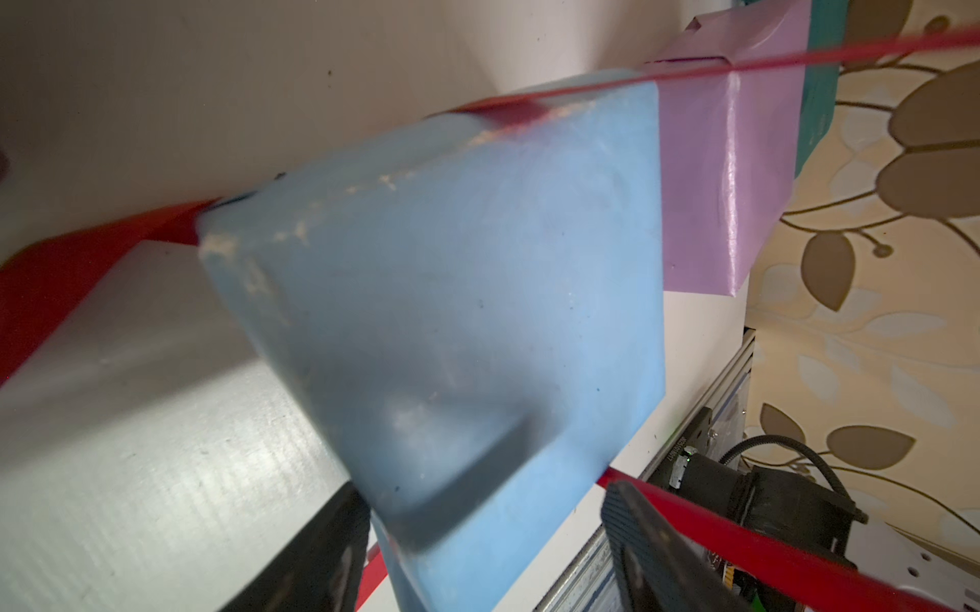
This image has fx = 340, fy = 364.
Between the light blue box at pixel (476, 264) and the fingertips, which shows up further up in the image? The light blue box at pixel (476, 264) is further up in the image.
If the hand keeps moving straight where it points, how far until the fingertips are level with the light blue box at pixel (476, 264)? 1.6 centimetres more.
